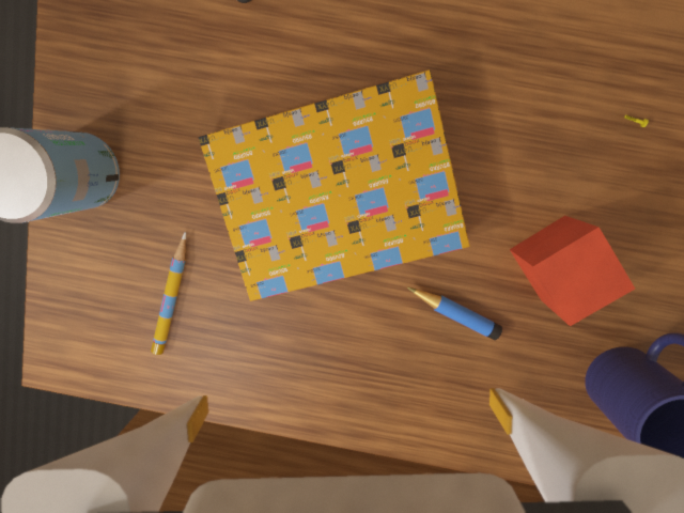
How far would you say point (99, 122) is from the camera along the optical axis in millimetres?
484

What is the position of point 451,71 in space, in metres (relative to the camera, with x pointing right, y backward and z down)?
(0.100, -0.456, -0.169)

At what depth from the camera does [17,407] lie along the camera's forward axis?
145.7 cm

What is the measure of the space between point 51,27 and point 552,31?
1.506 feet

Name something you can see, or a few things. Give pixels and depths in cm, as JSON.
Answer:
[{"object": "mug", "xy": [638, 393], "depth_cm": 42.6}, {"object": "box", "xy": [338, 187], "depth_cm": 44.0}, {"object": "block", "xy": [572, 268], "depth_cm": 41.4}, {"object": "bolt", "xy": [642, 123], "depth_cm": 45.1}, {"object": "marker", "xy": [461, 314], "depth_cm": 48.7}, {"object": "can", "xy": [53, 173], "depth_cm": 38.8}]

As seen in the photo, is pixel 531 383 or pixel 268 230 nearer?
pixel 268 230

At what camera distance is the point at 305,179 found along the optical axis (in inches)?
17.32

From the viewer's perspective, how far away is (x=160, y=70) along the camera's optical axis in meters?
0.470

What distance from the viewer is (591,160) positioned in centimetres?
46.5

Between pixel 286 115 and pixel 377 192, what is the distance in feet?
0.336

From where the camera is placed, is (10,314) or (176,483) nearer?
(176,483)

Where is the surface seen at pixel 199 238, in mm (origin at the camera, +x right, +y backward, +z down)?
(-143, -503, -18)

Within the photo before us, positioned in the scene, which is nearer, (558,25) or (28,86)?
(558,25)

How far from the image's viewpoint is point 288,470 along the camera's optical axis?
85.4cm

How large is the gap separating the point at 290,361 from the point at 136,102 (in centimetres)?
29.8

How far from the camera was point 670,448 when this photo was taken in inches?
17.39

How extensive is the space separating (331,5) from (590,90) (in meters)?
0.246

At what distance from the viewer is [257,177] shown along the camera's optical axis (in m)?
0.442
